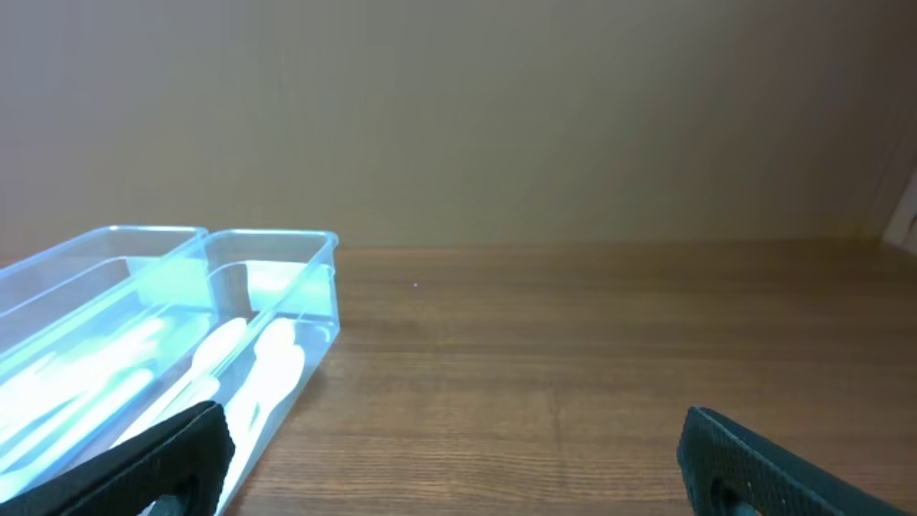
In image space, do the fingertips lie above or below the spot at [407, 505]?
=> Above.
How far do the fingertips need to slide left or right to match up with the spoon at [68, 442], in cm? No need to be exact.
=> Left 28 centimetres.
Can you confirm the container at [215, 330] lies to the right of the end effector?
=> No.
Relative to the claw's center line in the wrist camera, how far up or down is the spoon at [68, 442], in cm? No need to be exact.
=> Down 19 centimetres.
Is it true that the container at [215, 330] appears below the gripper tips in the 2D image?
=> No.
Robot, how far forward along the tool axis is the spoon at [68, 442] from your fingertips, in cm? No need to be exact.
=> 17 centimetres.
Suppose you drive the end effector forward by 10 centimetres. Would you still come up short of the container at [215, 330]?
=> Yes.
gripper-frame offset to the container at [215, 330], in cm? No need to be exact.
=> Left 24 centimetres, down 18 centimetres, forward 31 centimetres.
